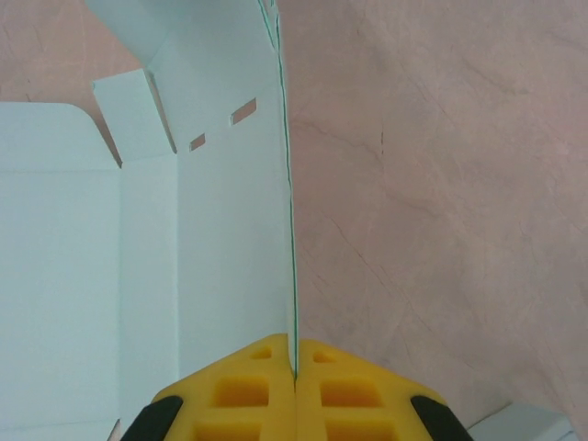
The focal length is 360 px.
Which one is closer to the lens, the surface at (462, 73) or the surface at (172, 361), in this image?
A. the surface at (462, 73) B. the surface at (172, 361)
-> B
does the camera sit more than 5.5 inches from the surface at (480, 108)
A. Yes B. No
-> A
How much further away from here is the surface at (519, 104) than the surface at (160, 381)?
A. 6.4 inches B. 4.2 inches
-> B
